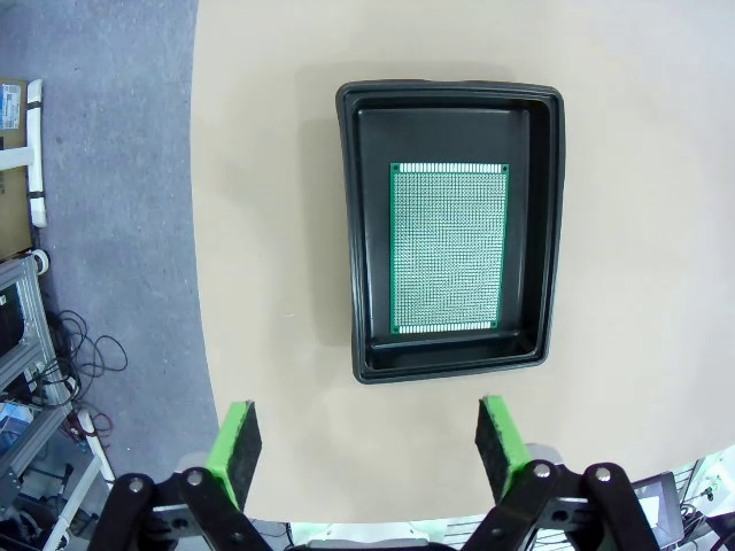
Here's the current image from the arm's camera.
- Need depth of the spot at [176, 191] from the camera. Answer in centimeters.
- roughly 108.2 cm
- For this image, determine the depth of the spot at [442, 194]. Answer in centimeters.
- roughly 26.1 cm
- between the spot at [63, 294] and the spot at [515, 184] which is further from camera
- the spot at [63, 294]
- I'm checking: the spot at [445, 230] further than 47 cm from the camera? (Y/N)
- N
- farther from camera: the spot at [76, 158] than the spot at [433, 324]? (Y/N)
- Y
